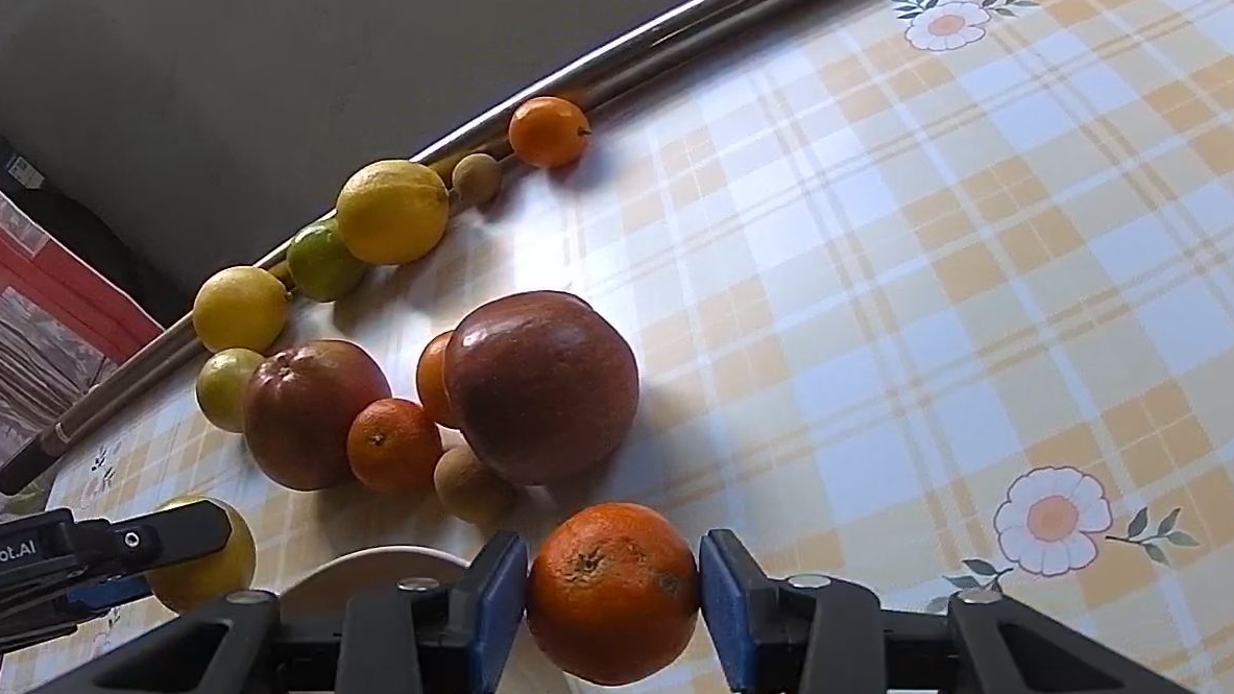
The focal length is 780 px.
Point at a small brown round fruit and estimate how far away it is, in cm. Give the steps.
Location: (476, 495)
Edges: (438, 462), (501, 517)
Apparent span = √((501 − 438)² + (517 − 462)²) = 84 px
True span ≈ 2.9 cm
Depth = focal length × true span / apparent span = 780 × 2.9 / 84 = 26.9 cm
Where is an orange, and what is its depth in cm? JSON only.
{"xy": [614, 579], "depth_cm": 13.0}
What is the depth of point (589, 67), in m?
0.39
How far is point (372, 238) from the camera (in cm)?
39.0
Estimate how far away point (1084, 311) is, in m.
0.20
